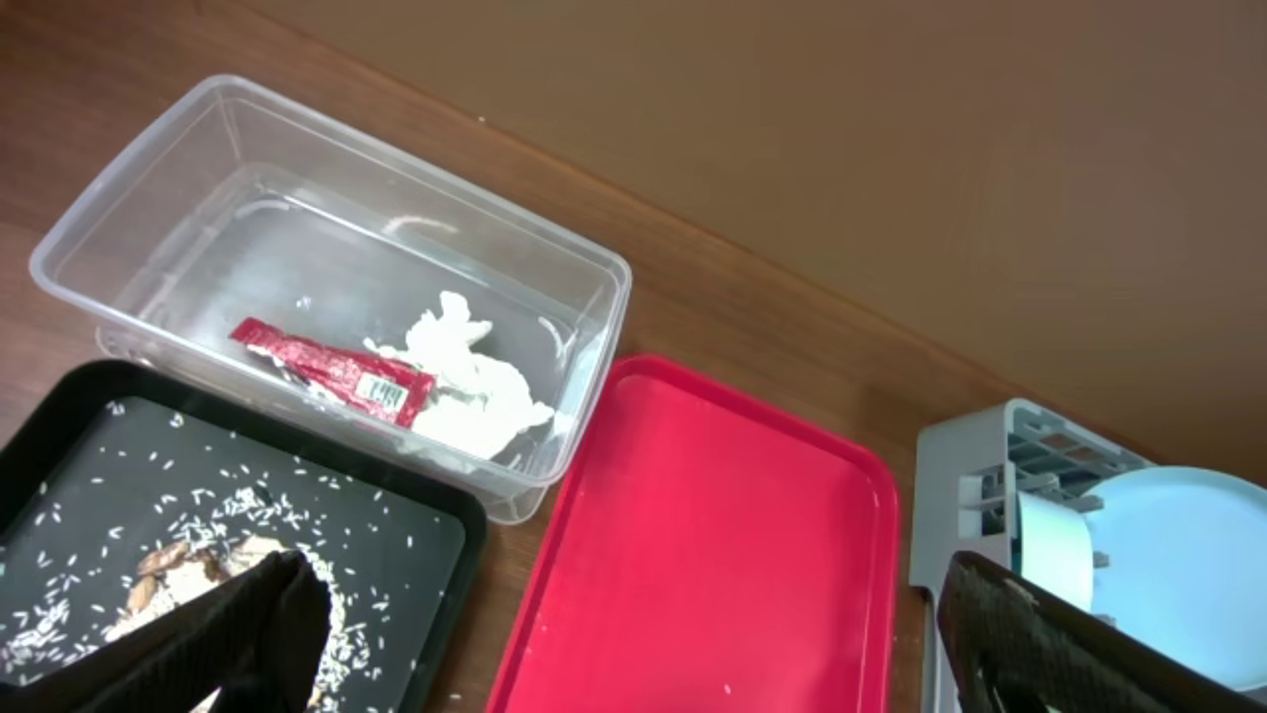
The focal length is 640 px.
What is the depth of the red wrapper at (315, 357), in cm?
43.6
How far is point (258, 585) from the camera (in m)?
0.080
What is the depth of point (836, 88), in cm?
50.0
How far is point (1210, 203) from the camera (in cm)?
50.0
